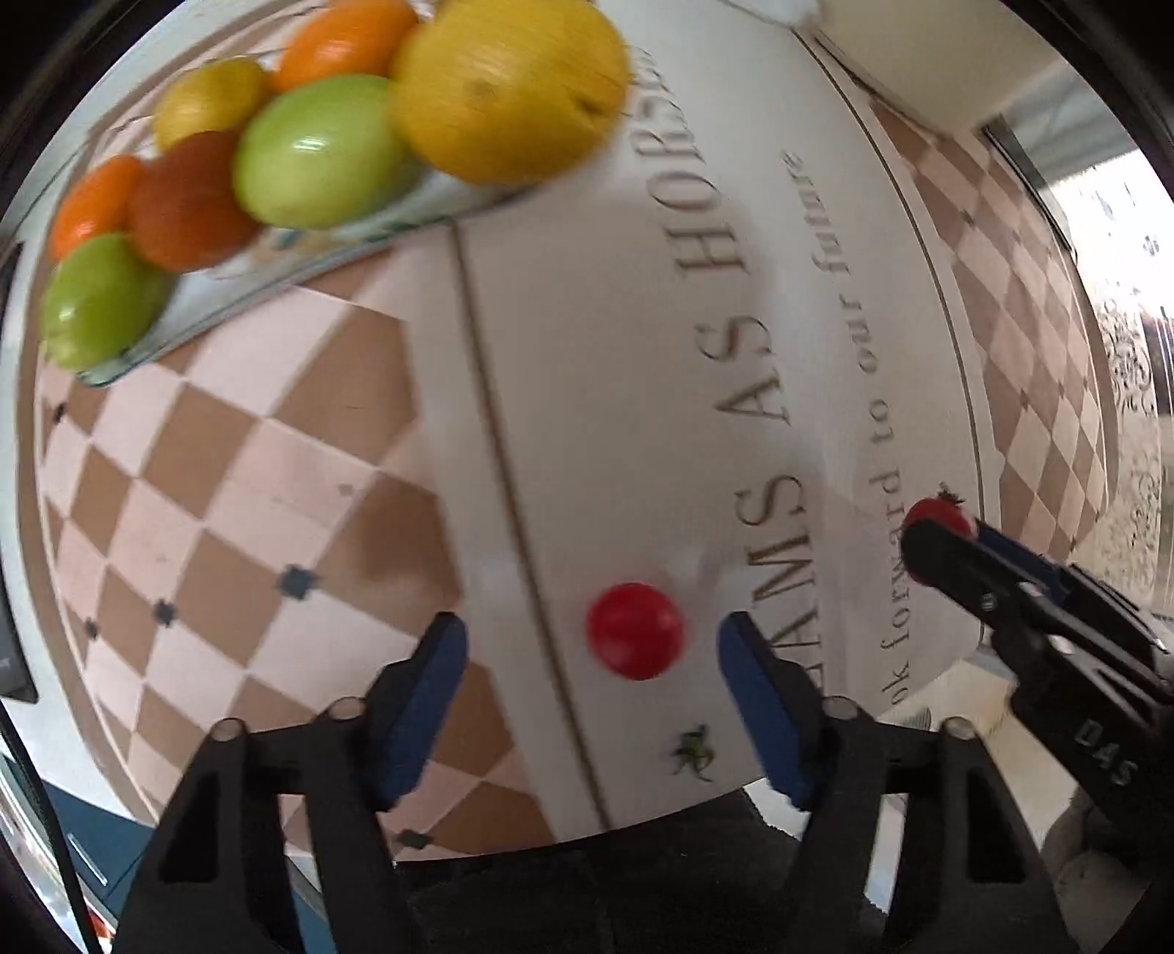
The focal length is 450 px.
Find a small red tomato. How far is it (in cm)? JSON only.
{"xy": [633, 624], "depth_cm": 12.7}
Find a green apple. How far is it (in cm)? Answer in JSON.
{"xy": [323, 157], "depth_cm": 8.0}
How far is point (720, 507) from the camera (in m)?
0.151
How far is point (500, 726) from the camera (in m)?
0.145
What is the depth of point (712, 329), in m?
0.147
